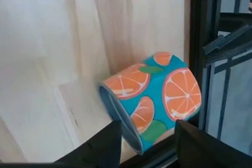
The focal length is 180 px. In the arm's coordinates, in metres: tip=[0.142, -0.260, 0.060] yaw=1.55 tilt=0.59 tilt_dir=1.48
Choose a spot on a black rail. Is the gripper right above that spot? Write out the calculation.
Black rail: at (196, 61)
Spot straight below the gripper: (146, 125)
Error right in the image ≈ 0.103 m
Error up in the image ≈ 0.018 m
Image right, in the arm's axes = (cos(yaw), sin(yaw)) = (cos(1.55), sin(1.55)) = (0.021, 1.000)
Image up, in the arm's axes = (-sin(yaw), cos(yaw)) = (-1.000, 0.021)
Move = error right × image right + error up × image up = 0.103 × (0.021, 1.000) + 0.018 × (-1.000, 0.021) = (-0.016, 0.103) m
Target = tip + move = (0.142, -0.260) + (-0.016, 0.103) = (0.126, -0.157) m
Length of the move = √((-0.016)² + 0.103²) = 0.104 m
Lined up (within 0.02 m)? 0.104 ≥ 0.02, so no
